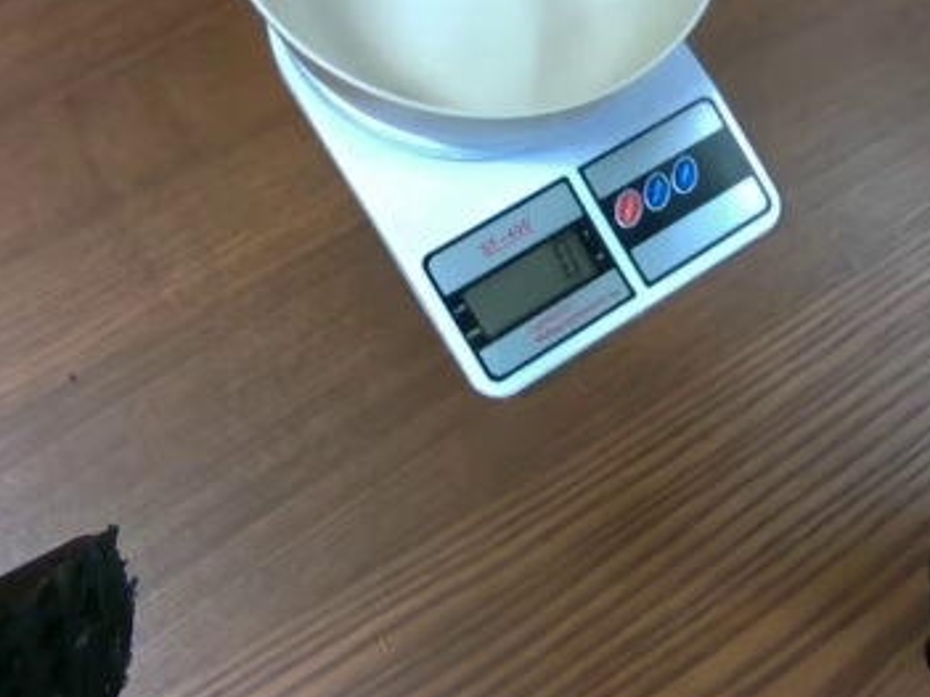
* **the white scale @ [549, 237] fingertip range (mm):** 248
